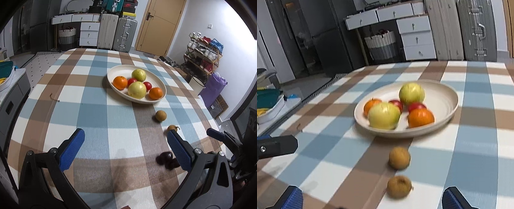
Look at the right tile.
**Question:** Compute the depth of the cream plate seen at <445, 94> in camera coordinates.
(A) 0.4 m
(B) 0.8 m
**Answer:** A

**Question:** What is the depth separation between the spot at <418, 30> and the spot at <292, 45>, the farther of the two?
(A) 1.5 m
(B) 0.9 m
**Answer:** B

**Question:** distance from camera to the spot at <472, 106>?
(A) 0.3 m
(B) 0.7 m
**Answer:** A

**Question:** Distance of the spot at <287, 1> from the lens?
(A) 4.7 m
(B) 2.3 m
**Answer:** B

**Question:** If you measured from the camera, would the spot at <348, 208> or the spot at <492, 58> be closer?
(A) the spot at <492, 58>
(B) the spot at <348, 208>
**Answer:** B

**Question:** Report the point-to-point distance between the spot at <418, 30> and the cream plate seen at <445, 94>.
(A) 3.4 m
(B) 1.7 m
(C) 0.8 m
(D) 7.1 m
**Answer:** B

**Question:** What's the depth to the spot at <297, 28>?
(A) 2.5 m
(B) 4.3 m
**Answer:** A

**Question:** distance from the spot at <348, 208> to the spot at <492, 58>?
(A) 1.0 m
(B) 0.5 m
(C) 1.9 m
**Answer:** C

